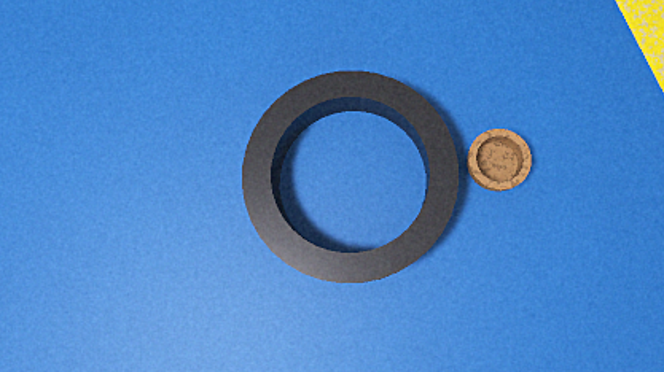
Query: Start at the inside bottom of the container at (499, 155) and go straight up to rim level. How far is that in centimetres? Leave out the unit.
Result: 1
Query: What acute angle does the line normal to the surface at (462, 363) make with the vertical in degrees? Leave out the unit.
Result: 0
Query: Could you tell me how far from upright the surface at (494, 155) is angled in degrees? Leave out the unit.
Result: 90
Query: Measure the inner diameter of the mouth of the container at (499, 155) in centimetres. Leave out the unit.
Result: 2
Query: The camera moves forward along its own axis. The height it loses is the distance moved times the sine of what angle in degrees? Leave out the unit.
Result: 79
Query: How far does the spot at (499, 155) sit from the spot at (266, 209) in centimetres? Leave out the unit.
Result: 12
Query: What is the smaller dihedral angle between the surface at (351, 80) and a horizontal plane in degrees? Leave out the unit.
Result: 0
